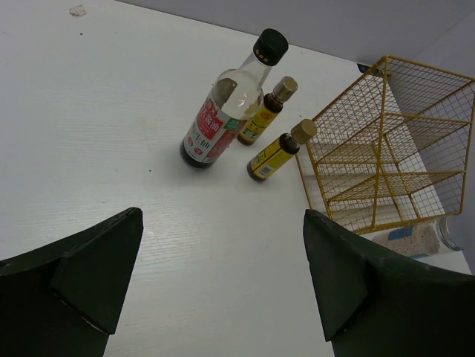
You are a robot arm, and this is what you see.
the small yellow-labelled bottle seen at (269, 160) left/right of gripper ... Right.
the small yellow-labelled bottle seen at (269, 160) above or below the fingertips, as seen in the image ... Above.
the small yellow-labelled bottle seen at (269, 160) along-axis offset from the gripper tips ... 243 mm.
